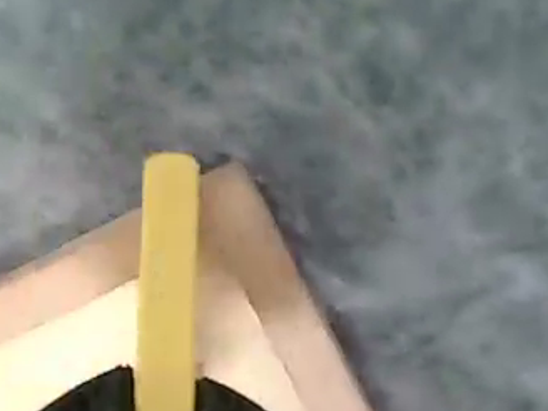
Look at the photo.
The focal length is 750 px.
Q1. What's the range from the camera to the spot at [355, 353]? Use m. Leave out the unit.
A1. 0.146

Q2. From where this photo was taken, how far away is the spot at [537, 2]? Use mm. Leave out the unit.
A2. 126

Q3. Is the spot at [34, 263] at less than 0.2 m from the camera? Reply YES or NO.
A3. YES.

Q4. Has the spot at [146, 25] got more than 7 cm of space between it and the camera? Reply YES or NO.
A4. YES.

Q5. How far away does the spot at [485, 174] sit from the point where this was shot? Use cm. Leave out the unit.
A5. 13.4

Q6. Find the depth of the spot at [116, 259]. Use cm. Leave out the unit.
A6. 13.1

